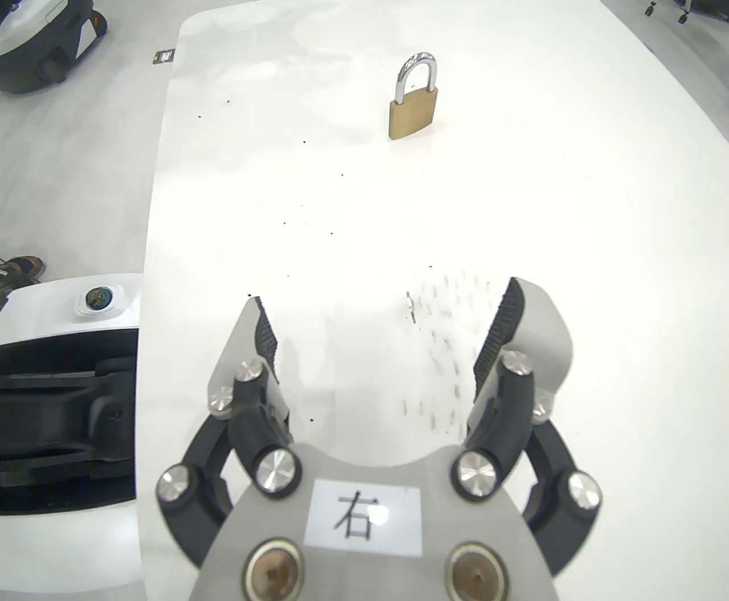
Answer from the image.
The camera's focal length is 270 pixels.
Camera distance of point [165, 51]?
Roughly 150.4 centimetres

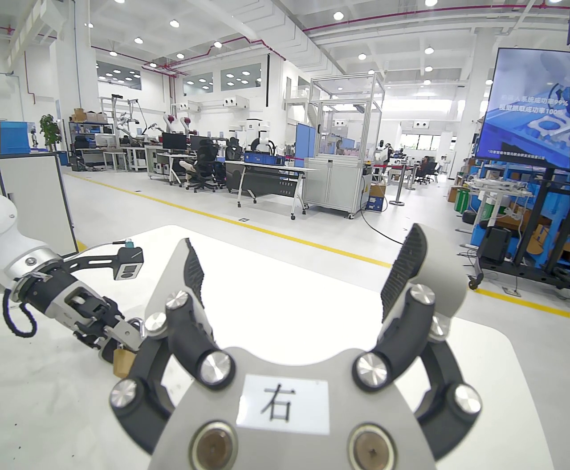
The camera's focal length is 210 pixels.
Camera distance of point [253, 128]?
Roughly 472.8 centimetres

